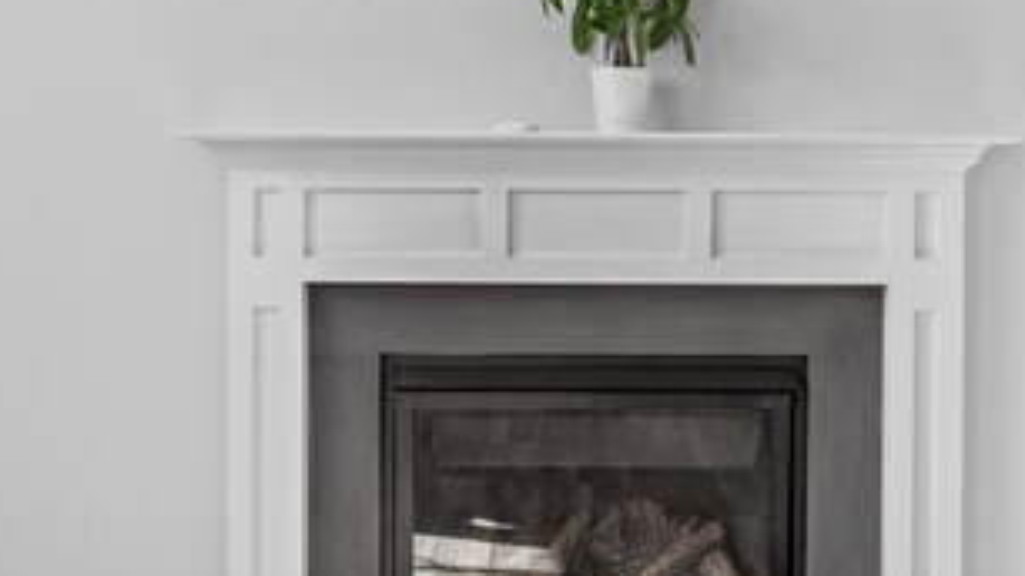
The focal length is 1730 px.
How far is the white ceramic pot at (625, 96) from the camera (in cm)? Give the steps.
Edge pixels: (619, 65), (619, 134)
Actual size ≈ 13.0 cm
Apparent size = 134 - 65 = 69 px
Depth = focal length * actual size / apparent size = 1730 * 13.0 / 69 = 325.9 cm
